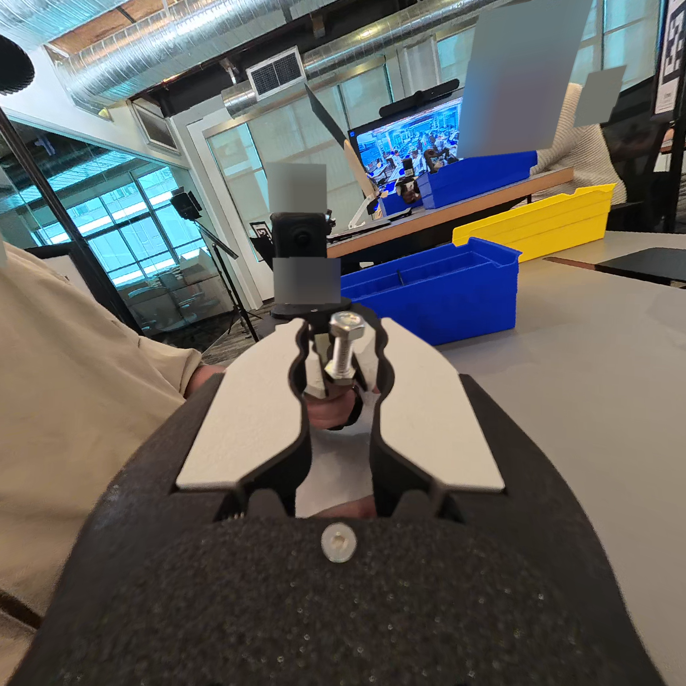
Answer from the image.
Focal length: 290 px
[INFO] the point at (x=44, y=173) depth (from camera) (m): 3.48
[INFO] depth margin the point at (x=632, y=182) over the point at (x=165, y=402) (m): 0.77
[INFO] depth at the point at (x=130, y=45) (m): 2.52
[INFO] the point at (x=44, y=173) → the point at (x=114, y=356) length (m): 5.03
